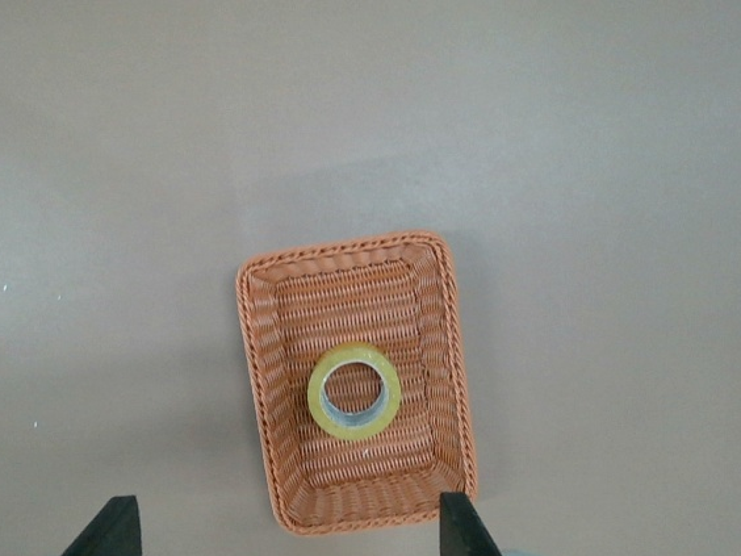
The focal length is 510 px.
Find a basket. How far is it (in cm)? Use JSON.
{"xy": [382, 292], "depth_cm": 62.4}
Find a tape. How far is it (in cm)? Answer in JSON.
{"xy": [351, 426], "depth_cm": 61.4}
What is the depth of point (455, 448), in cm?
60.6
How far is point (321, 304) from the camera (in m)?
0.630
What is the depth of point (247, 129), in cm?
61.0
